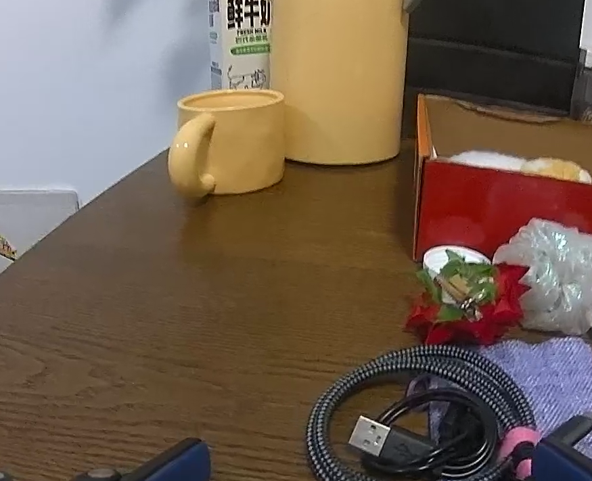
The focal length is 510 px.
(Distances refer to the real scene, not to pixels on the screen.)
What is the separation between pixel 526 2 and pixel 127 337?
54.8cm

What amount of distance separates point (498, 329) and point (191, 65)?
688 millimetres

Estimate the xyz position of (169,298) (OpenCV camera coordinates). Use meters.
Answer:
(-0.075, 0.032, 0.290)

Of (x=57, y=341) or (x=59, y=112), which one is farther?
(x=59, y=112)

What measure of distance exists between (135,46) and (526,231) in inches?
28.78

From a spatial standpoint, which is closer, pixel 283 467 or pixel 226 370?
pixel 283 467

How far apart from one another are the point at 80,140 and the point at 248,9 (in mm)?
484

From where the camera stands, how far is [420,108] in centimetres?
41.3

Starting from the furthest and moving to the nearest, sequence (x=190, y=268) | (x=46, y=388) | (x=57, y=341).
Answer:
1. (x=190, y=268)
2. (x=57, y=341)
3. (x=46, y=388)

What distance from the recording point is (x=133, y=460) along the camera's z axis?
18.3 cm

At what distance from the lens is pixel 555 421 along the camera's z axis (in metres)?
0.184

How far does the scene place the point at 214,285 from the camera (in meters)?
0.301

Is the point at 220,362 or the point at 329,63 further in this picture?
the point at 329,63

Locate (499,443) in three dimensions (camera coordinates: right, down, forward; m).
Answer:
(0.073, 0.073, 0.161)

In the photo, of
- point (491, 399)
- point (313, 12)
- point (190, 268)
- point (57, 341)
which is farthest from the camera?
point (313, 12)

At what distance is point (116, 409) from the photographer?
8.24 inches

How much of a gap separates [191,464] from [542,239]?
0.204 m

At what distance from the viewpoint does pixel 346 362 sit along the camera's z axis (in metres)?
0.234

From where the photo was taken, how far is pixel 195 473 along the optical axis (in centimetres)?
12.4

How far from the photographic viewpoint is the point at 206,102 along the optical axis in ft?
1.528

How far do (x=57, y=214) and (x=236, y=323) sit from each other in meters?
0.835

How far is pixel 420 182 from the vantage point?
293mm

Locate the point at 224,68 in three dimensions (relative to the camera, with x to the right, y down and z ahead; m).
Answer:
(-0.087, -0.203, 0.568)
